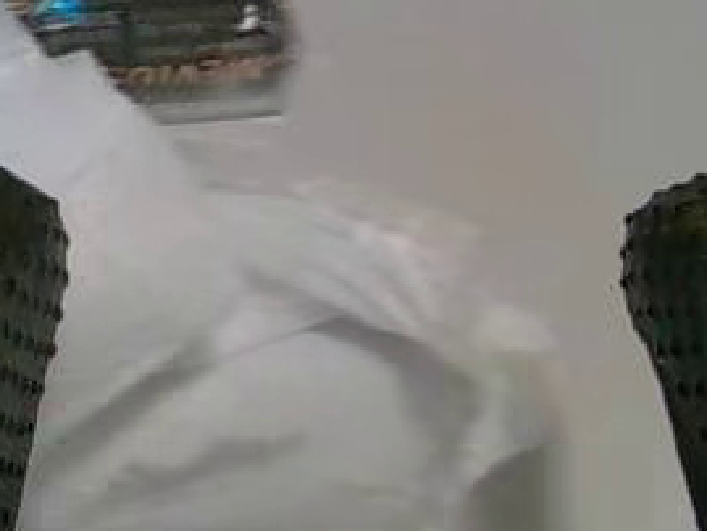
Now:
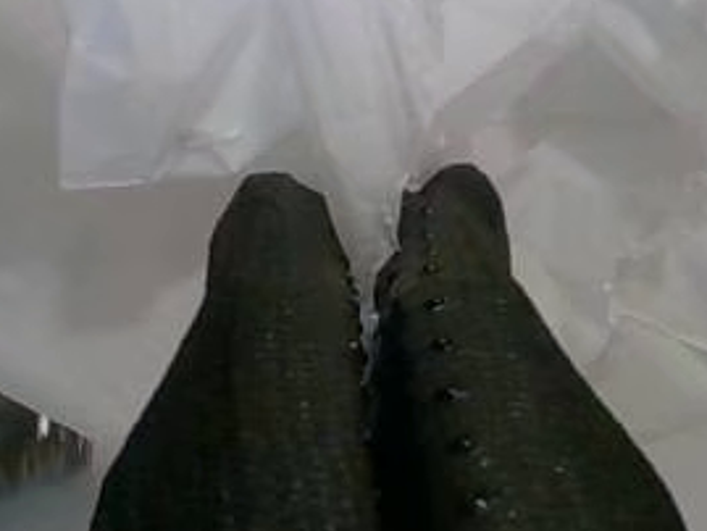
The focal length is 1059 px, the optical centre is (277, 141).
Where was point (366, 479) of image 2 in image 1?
on the gripper
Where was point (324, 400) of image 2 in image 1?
on the gripper
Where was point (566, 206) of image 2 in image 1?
out of view
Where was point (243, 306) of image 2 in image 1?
on the gripper
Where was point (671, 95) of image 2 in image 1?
out of view
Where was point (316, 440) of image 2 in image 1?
on the gripper
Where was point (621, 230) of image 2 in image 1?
out of view
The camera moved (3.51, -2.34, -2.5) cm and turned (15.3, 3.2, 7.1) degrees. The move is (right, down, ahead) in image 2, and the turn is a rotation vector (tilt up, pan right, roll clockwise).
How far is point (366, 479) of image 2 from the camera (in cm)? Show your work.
Match in image 1: it moves with the camera, so can't triangulate
Estimated depth ~ 6.2 cm
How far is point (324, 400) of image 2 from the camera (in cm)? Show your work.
Match in image 1: it moves with the camera, so can't triangulate
Estimated depth ~ 6.4 cm
